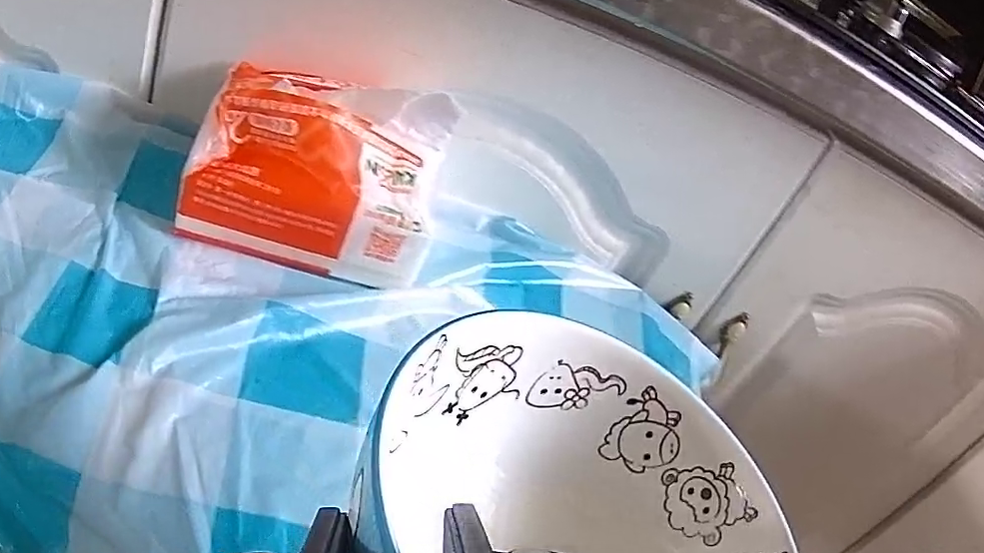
camera fixed. does the orange-and-white packet move left or right to get centred horizontally?
Answer: Right.
Robot gripper fingers open to 0.06 m: is the orange-and-white packet narrow enough to fit between them? Reply YES or NO.
Answer: NO.
